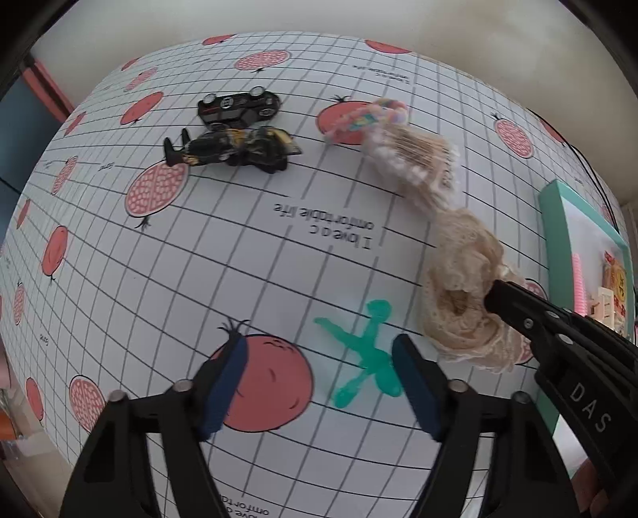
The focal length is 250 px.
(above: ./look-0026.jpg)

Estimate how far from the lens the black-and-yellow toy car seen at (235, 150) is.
approximately 14.4 centimetres

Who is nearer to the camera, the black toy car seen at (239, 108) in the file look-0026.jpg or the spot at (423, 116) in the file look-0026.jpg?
the black toy car seen at (239, 108) in the file look-0026.jpg

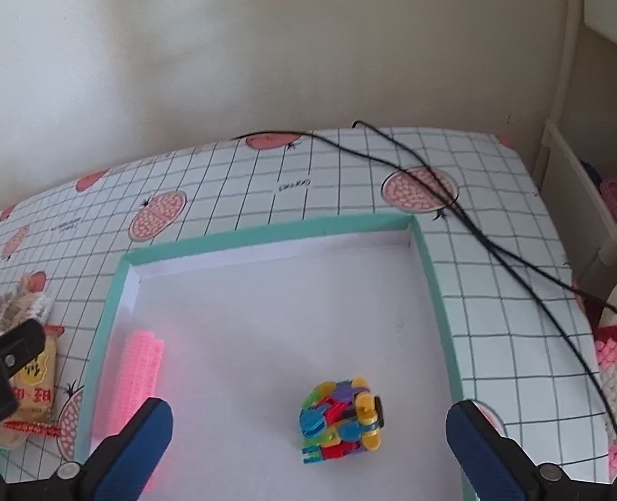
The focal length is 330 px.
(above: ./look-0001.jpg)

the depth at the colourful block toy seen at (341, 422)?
approximately 13.6 centimetres

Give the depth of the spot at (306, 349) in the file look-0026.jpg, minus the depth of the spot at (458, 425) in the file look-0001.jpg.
5.3 centimetres

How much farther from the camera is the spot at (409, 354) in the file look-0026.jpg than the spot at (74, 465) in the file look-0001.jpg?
3.8 centimetres

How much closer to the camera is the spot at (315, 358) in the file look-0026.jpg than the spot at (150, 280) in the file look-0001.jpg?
12.1 centimetres

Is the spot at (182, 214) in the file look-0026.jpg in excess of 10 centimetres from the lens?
yes

